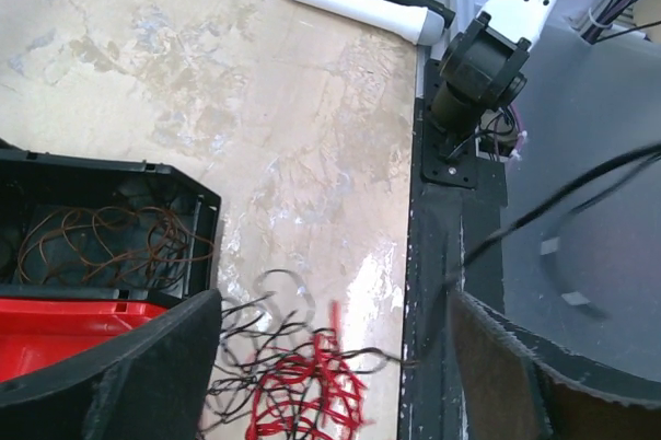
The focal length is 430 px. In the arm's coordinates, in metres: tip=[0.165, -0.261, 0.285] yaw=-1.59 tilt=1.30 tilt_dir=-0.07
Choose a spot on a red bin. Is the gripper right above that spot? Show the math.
Red bin: pixel (67, 336)
Going straight down, the gripper lands at: (287, 386)
Error right in the picture ≈ -0.189 m
Error up in the picture ≈ 0.035 m
Picture right, in the arm's axes = (cos(yaw), sin(yaw)) = (cos(-1.59), sin(-1.59)) = (-0.019, -1.000)
Picture up, in the arm's axes = (-sin(yaw), cos(yaw)) = (1.000, -0.019)
Move = error right × picture right + error up × picture up = -0.189 × (-0.019, -1.000) + 0.035 × (1.000, -0.019) = (0.039, 0.188) m
Goal = tip + move = (0.165, -0.261) + (0.039, 0.188) = (0.204, -0.073) m
Distance to move = √(0.039² + 0.188²) = 0.192 m
Lined up (within 0.02 m)? 0.192 ≥ 0.02, so no
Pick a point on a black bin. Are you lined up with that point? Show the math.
Black bin: pixel (203, 236)
Going straight down, the gripper lands at: (287, 386)
Error right in the picture ≈ -0.086 m
Error up in the picture ≈ 0.122 m
Picture right, in the arm's axes = (cos(yaw), sin(yaw)) = (cos(-1.59), sin(-1.59)) = (-0.019, -1.000)
Picture up, in the arm's axes = (-sin(yaw), cos(yaw)) = (1.000, -0.019)
Move = error right × picture right + error up × picture up = -0.086 × (-0.019, -1.000) + 0.122 × (1.000, -0.019) = (0.124, 0.084) m
Goal = tip + move = (0.165, -0.261) + (0.124, 0.084) = (0.289, -0.177) m
Distance to move = √(0.124² + 0.084²) = 0.150 m
Lined up (within 0.02 m)? 0.150 ≥ 0.02, so no
